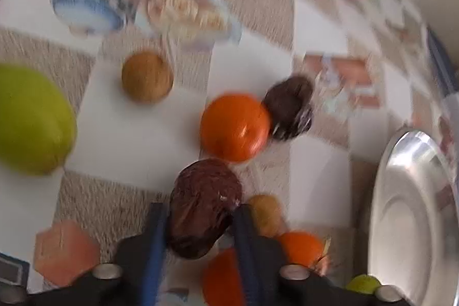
the small brown fruit seen at (146, 74) width, estimated (cm) = 2.5
the small brown fruit seen at (146, 74) depth (from camera) (cm) = 14.6
depth order the green fruit seen at (24, 120) vs the steel bowl - farther = steel bowl
Euclidean distance the green fruit seen at (24, 120) to the steel bowl seen at (412, 229) (cm) = 34.2
